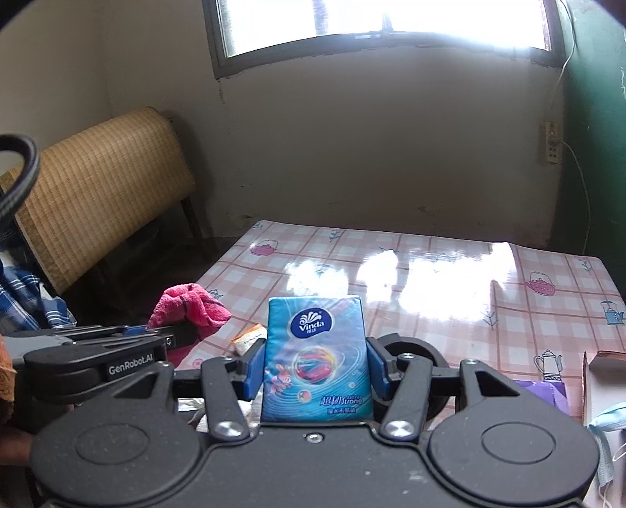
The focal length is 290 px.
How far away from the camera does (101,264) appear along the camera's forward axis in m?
0.853

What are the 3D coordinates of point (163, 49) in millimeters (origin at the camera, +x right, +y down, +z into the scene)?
(-689, -1028, 891)

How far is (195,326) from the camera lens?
0.204 metres

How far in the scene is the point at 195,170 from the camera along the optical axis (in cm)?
125.5

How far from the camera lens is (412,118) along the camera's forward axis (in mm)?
892

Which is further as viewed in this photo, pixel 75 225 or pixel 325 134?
pixel 325 134

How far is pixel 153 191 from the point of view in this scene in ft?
3.073

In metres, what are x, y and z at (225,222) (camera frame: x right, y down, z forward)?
(-0.445, -0.259, 1.391)

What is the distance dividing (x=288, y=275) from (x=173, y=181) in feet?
2.567

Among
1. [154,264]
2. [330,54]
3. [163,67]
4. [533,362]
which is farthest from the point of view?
[154,264]

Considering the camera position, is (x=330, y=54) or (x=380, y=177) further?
(x=380, y=177)

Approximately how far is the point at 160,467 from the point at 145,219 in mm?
1088

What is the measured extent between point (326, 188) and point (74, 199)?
94.8 centimetres

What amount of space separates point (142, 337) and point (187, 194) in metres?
1.099

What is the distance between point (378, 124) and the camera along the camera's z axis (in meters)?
0.943

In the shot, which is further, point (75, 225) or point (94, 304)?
point (94, 304)

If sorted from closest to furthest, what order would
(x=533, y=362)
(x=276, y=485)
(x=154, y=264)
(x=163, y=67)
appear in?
(x=276, y=485), (x=533, y=362), (x=163, y=67), (x=154, y=264)

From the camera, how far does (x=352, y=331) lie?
126mm

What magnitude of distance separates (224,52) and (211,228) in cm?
88.1

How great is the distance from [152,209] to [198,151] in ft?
1.352

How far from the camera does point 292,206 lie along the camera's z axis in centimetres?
124.2

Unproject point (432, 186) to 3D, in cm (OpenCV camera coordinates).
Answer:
(45.2, -33.8, 102.6)

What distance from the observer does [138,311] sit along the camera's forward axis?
114.4 centimetres
